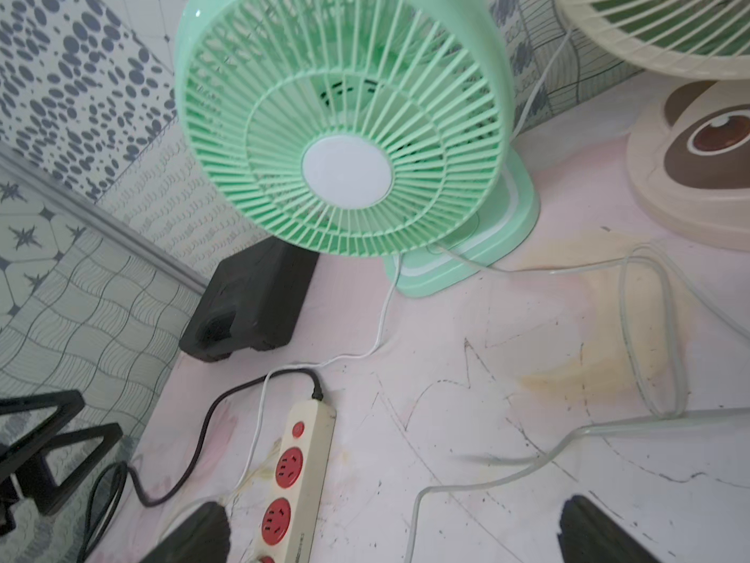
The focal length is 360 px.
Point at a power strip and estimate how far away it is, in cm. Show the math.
Pixel: (286, 529)
Edges: (263, 516), (314, 531)
Span in the image = sqrt((314 - 263)**2 + (531 - 516)**2) = 53 px
Physical span ~ 5.3 cm
Distance from the camera = focal length * physical span / span in the image = 360 * 5.3 / 53 = 36.0 cm
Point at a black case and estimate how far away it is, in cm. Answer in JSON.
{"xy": [250, 304], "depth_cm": 53.9}
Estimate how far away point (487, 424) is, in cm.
29.7
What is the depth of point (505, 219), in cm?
37.0
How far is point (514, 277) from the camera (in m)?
0.354
